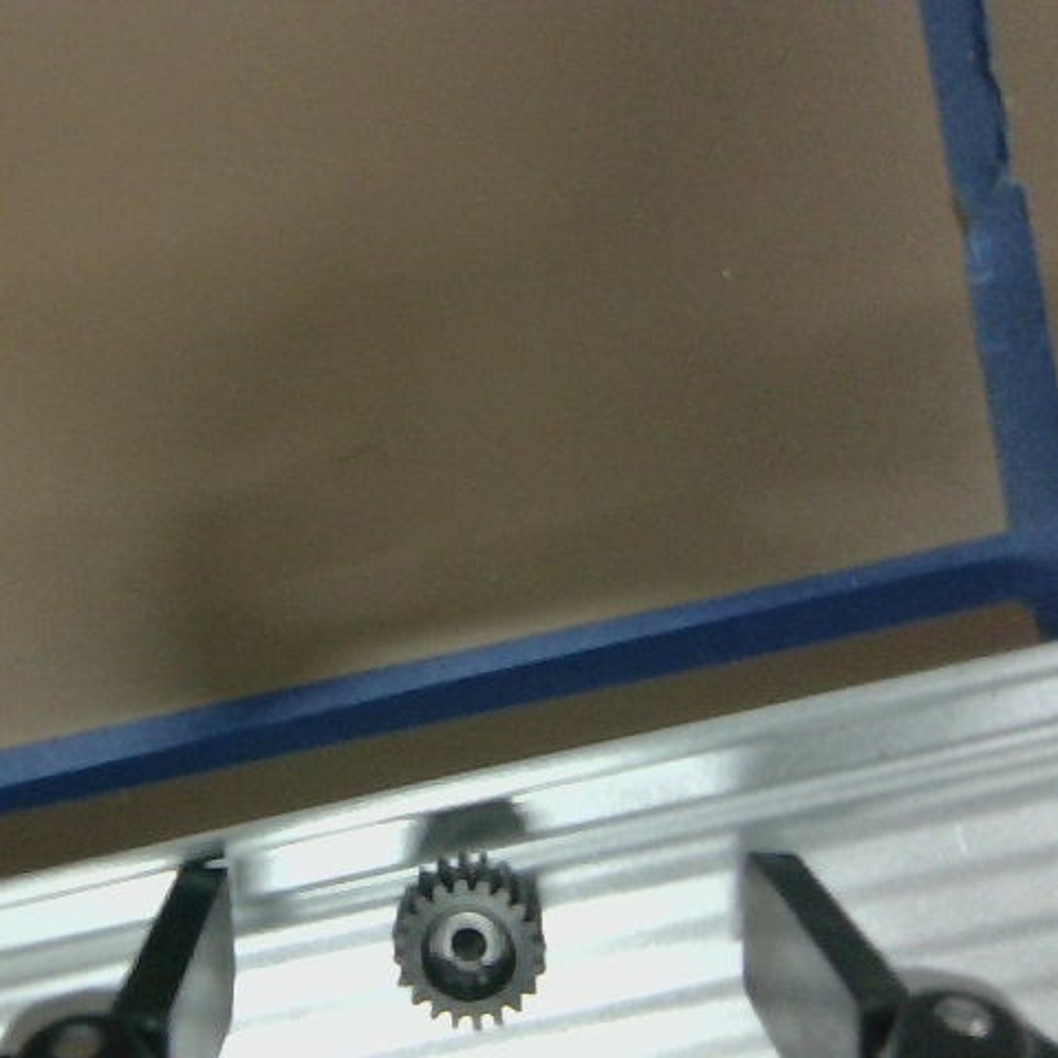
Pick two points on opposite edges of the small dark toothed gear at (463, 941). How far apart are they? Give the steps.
Real size ≈ 2.1 cm
Edge pixels: (394, 948), (541, 934)
Size in the image = sqrt((541 - 394)^2 + (948 - 934)^2) = 148 px
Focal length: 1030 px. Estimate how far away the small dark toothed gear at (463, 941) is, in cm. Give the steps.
Depth = focal length * real size / size in the image = 1030 * 2.1 / 148 = 14.6 cm
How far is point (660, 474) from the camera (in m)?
0.150
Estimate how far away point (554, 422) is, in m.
0.150
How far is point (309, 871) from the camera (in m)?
0.155
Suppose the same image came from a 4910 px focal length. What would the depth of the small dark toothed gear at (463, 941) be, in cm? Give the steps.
Depth = focal length * real size / size in the image = 4910 * 2.1 / 148 = 69.7 cm
